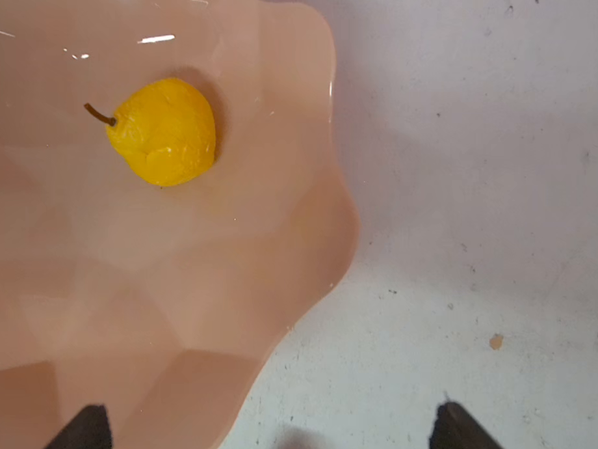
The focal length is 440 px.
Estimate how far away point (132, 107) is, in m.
0.21
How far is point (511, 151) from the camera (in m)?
0.25
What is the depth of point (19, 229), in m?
0.25
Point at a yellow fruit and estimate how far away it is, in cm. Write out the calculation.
Location: (163, 133)
Edge pixels: (134, 93), (201, 172)
Size in the image = sqrt((201 - 134)^2 + (172 - 93)^2) = 104 px
True size ≈ 5.0 cm
Distance = focal length * true size / size in the image = 440 * 5.0 / 104 = 21.2 cm
